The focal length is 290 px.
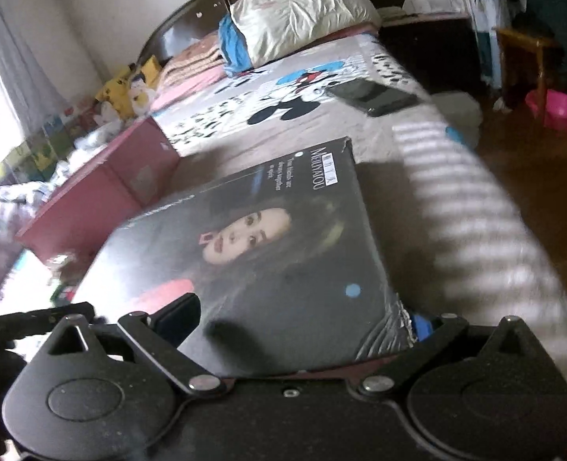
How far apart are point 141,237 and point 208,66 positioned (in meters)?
1.29

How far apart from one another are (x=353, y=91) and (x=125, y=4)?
2113 millimetres

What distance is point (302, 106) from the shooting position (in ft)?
1.47

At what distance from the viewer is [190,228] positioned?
21.1cm

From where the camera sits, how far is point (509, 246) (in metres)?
0.14

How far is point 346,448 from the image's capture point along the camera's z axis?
3.9 cm

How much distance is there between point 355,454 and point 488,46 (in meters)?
1.65

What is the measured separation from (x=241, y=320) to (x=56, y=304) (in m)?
0.36

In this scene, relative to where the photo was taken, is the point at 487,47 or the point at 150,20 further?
the point at 150,20

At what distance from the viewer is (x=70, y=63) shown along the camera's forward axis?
1.47 meters

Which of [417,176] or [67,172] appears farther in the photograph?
[67,172]

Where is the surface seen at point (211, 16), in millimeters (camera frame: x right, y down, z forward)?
(-446, -1289, 1387)

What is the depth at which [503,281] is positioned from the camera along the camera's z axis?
0.13m

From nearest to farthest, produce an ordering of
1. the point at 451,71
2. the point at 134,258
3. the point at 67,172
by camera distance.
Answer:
the point at 134,258, the point at 67,172, the point at 451,71

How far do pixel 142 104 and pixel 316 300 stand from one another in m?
1.96

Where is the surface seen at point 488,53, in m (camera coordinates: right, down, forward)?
(1.011, -0.882, 0.985)

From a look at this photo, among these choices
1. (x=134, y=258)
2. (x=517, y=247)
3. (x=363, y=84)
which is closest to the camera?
(x=517, y=247)

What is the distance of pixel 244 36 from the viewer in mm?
1048

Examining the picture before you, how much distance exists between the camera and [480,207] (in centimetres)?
17.4

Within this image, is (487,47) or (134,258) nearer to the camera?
(134,258)

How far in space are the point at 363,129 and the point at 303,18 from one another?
3.143 feet

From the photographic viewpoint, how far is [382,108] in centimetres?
32.8

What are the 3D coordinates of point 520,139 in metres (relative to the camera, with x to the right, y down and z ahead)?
(0.950, -0.367, 0.852)
